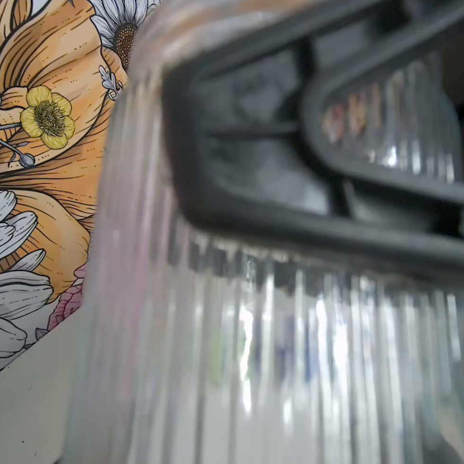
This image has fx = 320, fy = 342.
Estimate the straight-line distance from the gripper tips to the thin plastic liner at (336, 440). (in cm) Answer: Around 4.5 centimetres, I'd say.
